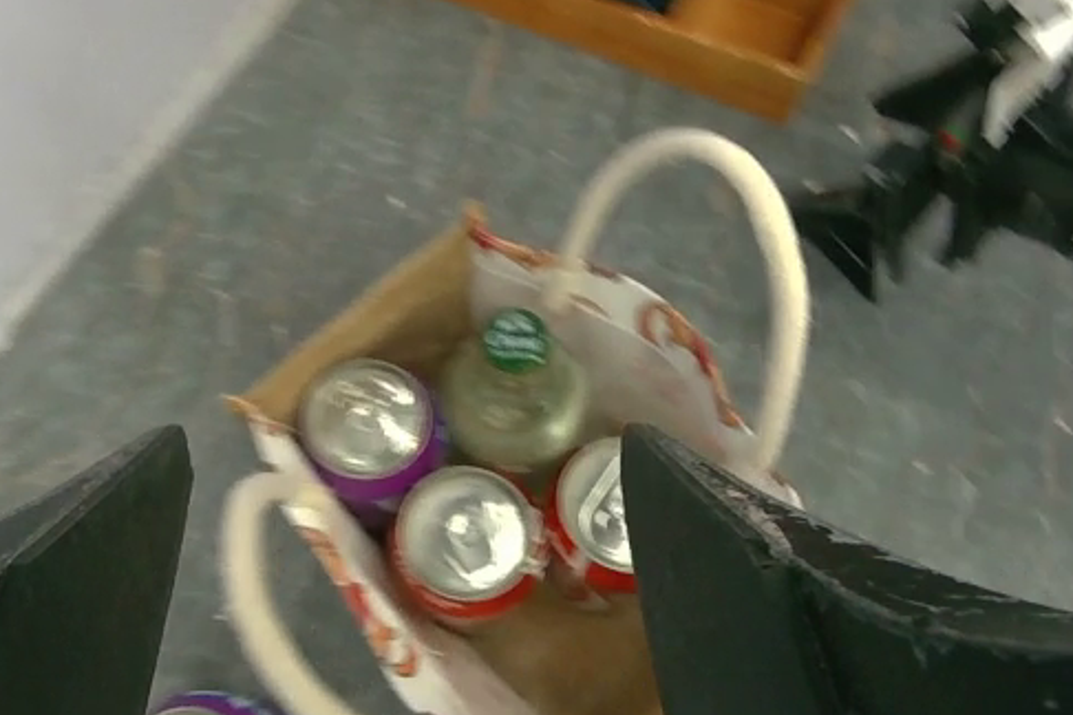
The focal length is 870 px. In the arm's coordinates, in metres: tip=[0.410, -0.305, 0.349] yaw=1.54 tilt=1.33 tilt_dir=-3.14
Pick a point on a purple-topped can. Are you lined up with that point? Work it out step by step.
Purple-topped can: pixel (367, 420)
Going straight down, the gripper lands at: (481, 607)
Error right in the picture ≈ -0.045 m
Error up in the picture ≈ 0.078 m
Picture right, in the arm's axes = (cos(yaw), sin(yaw)) = (cos(1.54), sin(1.54)) = (0.031, 1.000)
Picture up, in the arm's axes = (-sin(yaw), cos(yaw)) = (-1.000, 0.031)
Move = error right · picture right + error up · picture up = -0.045 · (0.031, 1.000) + 0.078 · (-1.000, 0.031) = (-0.079, -0.043) m
Goal = tip + move = (0.410, -0.305) + (-0.079, -0.043) = (0.331, -0.348) m
Length of the move = √((-0.079)² + (-0.043)²) = 0.090 m
Lined up (within 0.02 m)? 0.090 ≥ 0.02, so no
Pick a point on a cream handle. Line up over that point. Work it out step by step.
Cream handle: pixel (687, 148)
Going straight down, the gripper lands at: (481, 607)
Error right in the picture ≈ 0.077 m
Error up in the picture ≈ 0.117 m
Picture right, in the arm's axes = (cos(yaw), sin(yaw)) = (cos(1.54), sin(1.54)) = (0.031, 1.000)
Picture up, in the arm's axes = (-sin(yaw), cos(yaw)) = (-1.000, 0.031)
Move = error right · picture right + error up · picture up = 0.077 · (0.031, 1.000) + 0.117 · (-1.000, 0.031) = (-0.115, 0.081) m
Goal = tip + move = (0.410, -0.305) + (-0.115, 0.081) = (0.295, -0.224) m
Length of the move = √((-0.115)² + 0.081²) = 0.141 m
Lined up before moving (within 0.02 m)? 0.141 ≥ 0.02, so no
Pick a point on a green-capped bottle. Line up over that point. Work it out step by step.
Green-capped bottle: pixel (515, 378)
Going straight down, the gripper lands at: (481, 607)
Error right in the picture ≈ 0.020 m
Error up in the picture ≈ 0.078 m
Picture right, in the arm's axes = (cos(yaw), sin(yaw)) = (cos(1.54), sin(1.54)) = (0.031, 1.000)
Picture up, in the arm's axes = (-sin(yaw), cos(yaw)) = (-1.000, 0.031)
Move = error right · picture right + error up · picture up = 0.020 · (0.031, 1.000) + 0.078 · (-1.000, 0.031) = (-0.077, 0.022) m
Goal = tip + move = (0.410, -0.305) + (-0.077, 0.022) = (0.333, -0.283) m
Length of the move = √((-0.077)² + 0.022²) = 0.080 m
Lined up before moving (within 0.02 m)? 0.080 ≥ 0.02, so no
